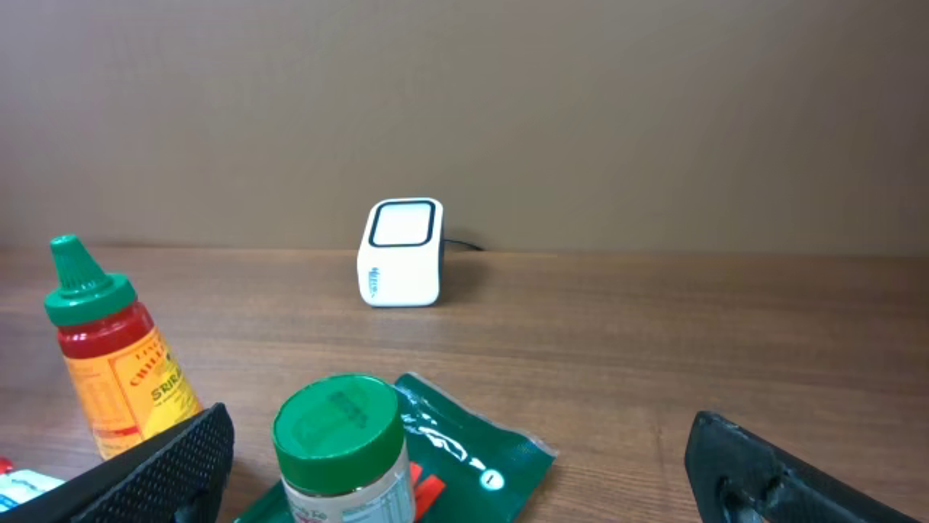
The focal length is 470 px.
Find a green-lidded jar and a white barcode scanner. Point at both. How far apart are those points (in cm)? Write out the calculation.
Green-lidded jar: pixel (341, 451), depth ≈ 21.9 cm
White barcode scanner: pixel (399, 253), depth ≈ 50.8 cm
Gap across the image ≈ 9.6 cm
Depth gap = 50.8 − 21.9 = 28.9 cm
Straight-line distance = √(gap across the image² + depth gap²) = √(9.6² + 28.9²) = 30.5 cm
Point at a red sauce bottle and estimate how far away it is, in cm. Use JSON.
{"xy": [108, 356], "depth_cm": 25.5}
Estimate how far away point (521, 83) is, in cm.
54.7
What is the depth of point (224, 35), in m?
0.586
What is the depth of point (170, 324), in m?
0.525
